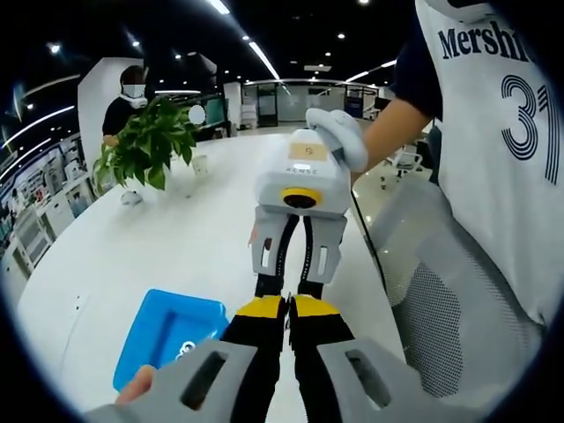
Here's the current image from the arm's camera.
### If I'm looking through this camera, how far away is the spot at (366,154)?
124 mm

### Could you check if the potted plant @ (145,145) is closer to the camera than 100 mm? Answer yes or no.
no

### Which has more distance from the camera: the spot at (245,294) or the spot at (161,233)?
the spot at (161,233)

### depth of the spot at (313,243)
165 mm

